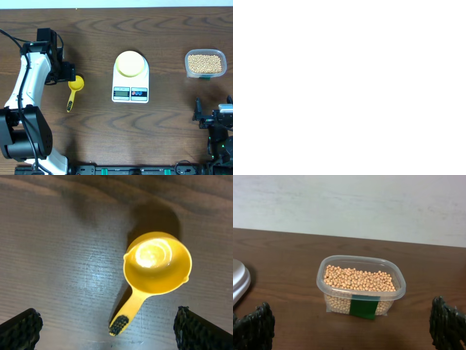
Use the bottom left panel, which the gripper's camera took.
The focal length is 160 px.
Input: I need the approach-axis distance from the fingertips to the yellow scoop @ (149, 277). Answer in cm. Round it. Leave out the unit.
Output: 8
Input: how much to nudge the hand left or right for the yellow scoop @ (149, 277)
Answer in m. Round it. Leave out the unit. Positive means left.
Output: -0.05
